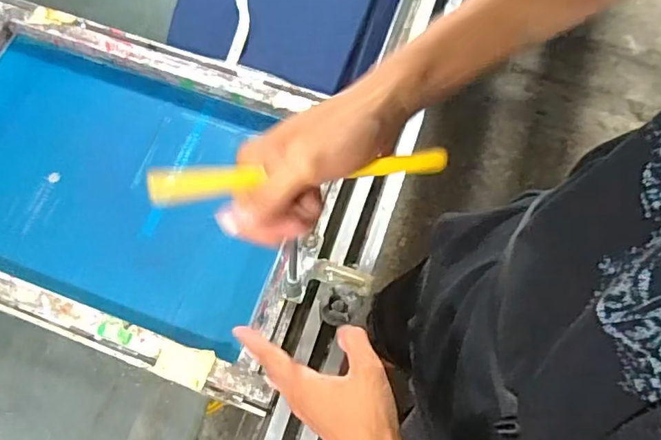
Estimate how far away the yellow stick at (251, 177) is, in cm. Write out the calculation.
Opposite edges: (146, 188), (446, 166)
Actual span ~ 18.2 cm
Span in pixels = sqrt((446 - 146)**2 + (188 - 166)**2) = 301 px
Focal length ~ 530 px
Depth = focal length * actual span / span in pixels = 530 * 18.2 / 301 = 32.0 cm
